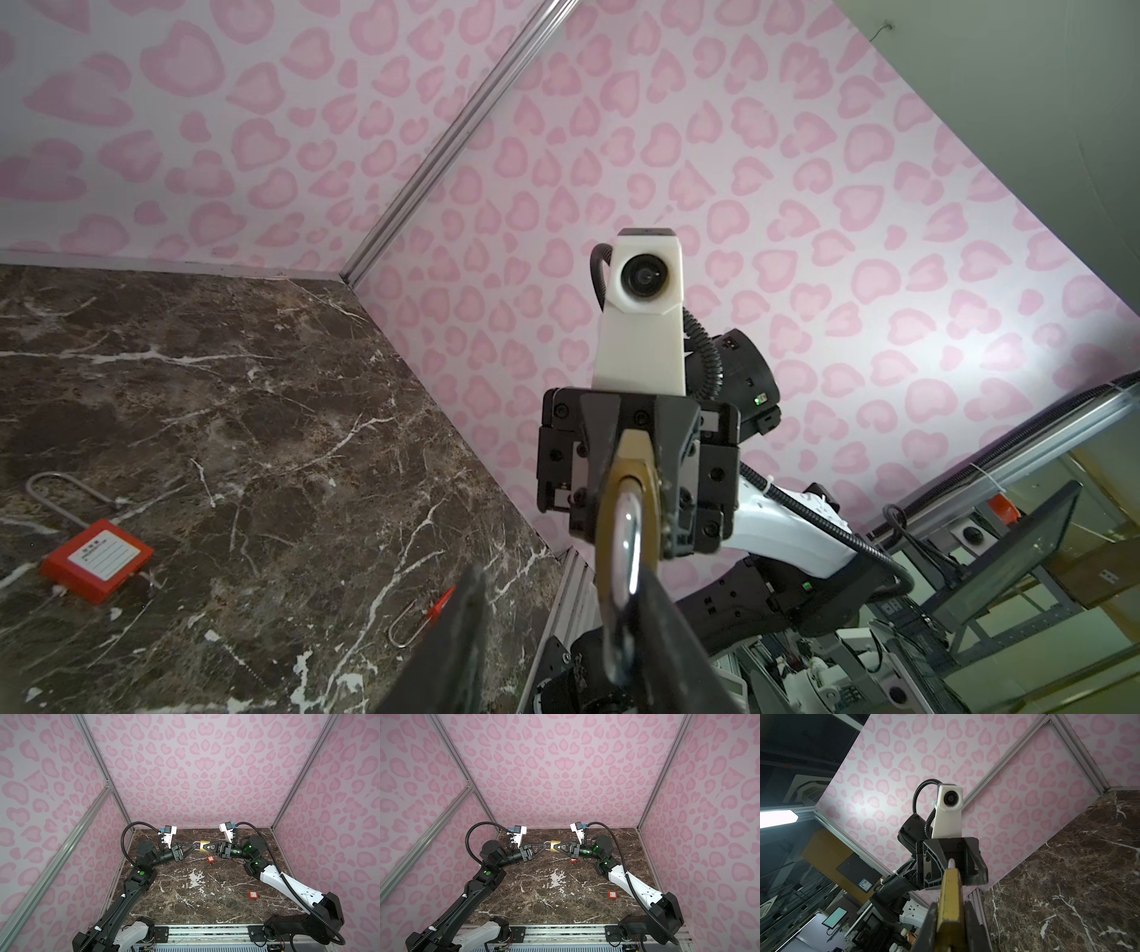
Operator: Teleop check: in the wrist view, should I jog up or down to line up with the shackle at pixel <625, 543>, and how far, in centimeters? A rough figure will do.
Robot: Up: 1 cm.
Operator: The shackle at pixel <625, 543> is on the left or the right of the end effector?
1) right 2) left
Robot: 1
